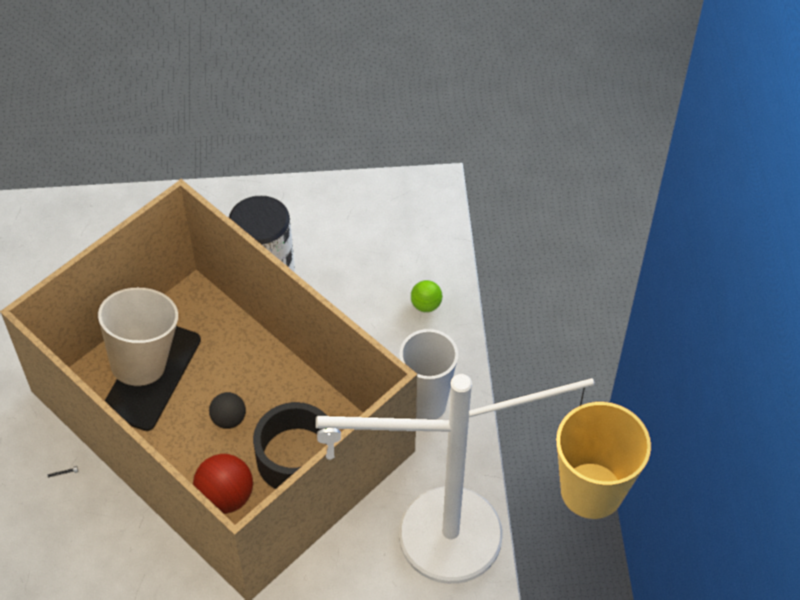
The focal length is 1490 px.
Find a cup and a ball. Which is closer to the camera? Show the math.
Cup: at (600, 456), depth ≈ 149.9 cm
Ball: at (426, 296), depth ≈ 179.1 cm
Depths: 149.9 < 179.1
Closer to the camera: cup
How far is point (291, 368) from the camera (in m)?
1.77
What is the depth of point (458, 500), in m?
1.56
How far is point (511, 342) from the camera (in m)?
2.71
